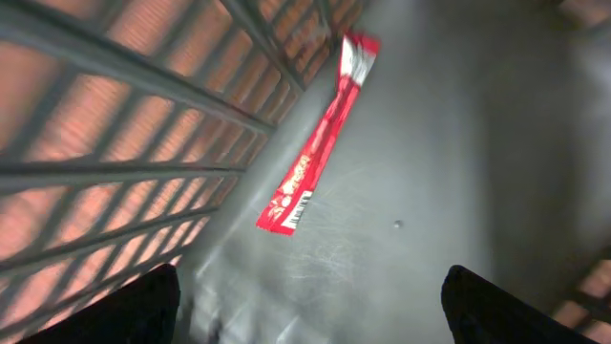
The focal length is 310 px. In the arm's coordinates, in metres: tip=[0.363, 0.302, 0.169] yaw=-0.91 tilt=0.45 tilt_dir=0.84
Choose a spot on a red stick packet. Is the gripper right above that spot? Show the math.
Red stick packet: at (314, 144)
Where the gripper would land: (322, 215)
Error right in the image ≈ -0.005 m
Error up in the image ≈ 0.052 m
Image right, in the arm's axes = (cos(yaw), sin(yaw)) = (cos(-0.91), sin(-0.91)) = (0.614, -0.790)
Image up, in the arm's axes = (-sin(yaw), cos(yaw)) = (0.790, 0.614)
Move = error right · image right + error up · image up = -0.005 · (0.614, -0.790) + 0.052 · (0.790, 0.614) = (0.038, 0.036) m
New position = tip + move = (0.363, 0.302) + (0.038, 0.036) = (0.401, 0.338) m
Distance to move = √(0.038² + 0.036²) = 0.052 m
Lined up (within 0.02 m)? 0.052 ≥ 0.02, so no
